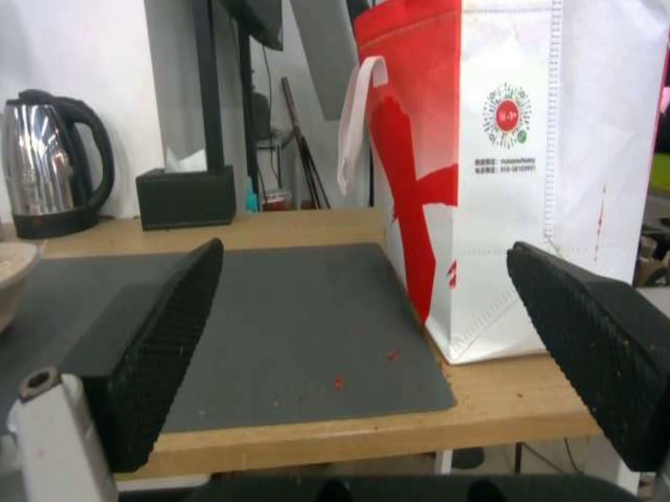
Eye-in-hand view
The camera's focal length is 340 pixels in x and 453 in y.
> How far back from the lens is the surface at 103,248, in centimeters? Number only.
68.8
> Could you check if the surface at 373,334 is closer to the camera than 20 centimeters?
No
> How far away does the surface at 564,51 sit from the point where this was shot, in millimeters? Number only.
304
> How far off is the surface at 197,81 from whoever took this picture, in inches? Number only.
41.1
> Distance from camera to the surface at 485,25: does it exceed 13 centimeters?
Yes
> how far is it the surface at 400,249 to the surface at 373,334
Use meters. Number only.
0.085
